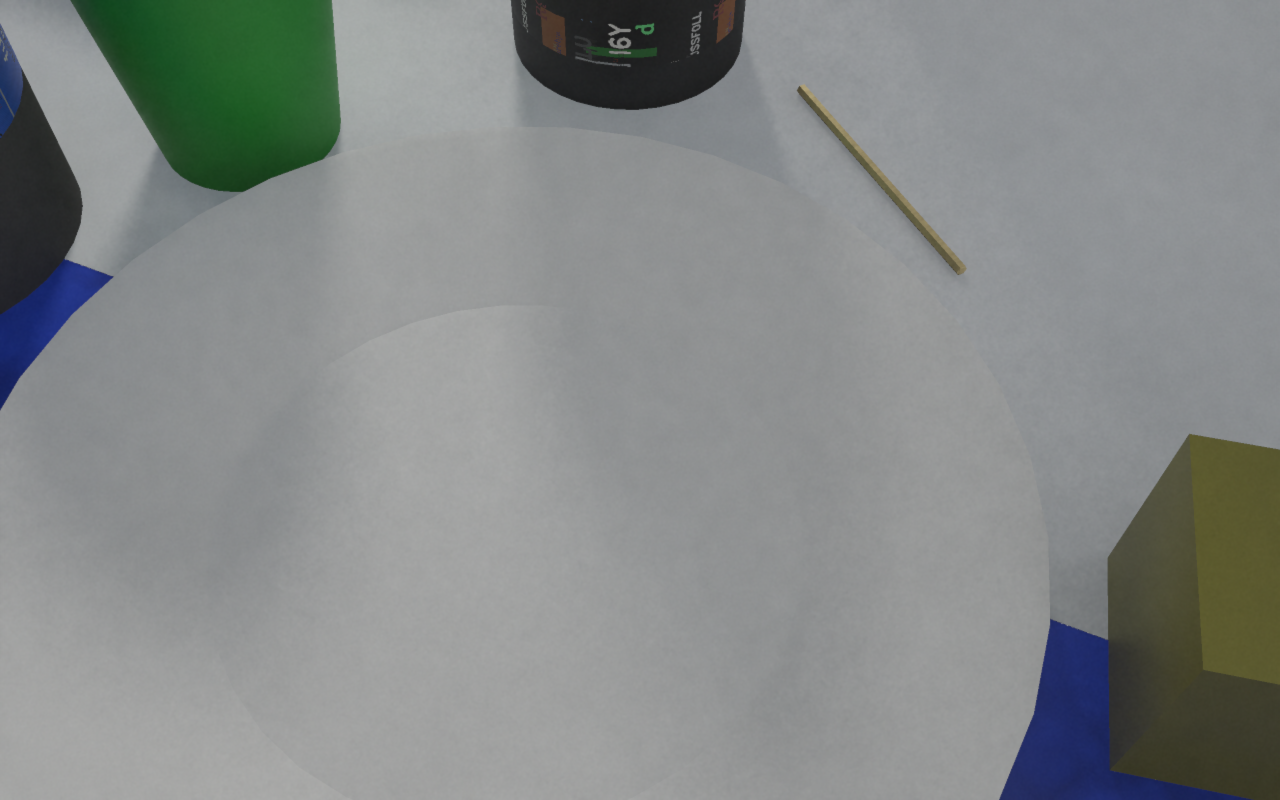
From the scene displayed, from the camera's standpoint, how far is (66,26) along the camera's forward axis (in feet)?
1.204

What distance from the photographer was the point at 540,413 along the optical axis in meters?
0.281

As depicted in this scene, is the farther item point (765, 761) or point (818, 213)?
point (818, 213)

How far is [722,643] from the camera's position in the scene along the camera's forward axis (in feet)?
0.815

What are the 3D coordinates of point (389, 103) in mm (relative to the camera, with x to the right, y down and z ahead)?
(-71, -84, 349)

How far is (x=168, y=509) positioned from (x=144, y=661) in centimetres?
3.5

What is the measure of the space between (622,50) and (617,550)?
144 mm

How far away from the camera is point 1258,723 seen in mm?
210

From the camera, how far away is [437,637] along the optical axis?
249mm

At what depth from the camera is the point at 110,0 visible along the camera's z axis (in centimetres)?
27.1

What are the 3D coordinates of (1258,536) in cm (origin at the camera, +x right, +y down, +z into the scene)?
(10.8, 2.4, 21.4)

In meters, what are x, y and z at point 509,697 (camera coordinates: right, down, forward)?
(-0.026, 0.058, 0.241)

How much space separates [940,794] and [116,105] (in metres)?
0.283

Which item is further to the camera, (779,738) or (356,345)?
(356,345)

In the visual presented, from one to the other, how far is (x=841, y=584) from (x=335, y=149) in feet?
0.604

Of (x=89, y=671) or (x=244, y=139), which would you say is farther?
(x=244, y=139)

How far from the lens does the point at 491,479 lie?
27.1 cm

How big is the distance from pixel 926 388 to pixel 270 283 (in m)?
0.154

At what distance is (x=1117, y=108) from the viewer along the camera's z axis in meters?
0.351

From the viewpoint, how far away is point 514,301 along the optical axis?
300mm

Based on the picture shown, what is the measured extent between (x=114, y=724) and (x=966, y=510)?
0.171 metres
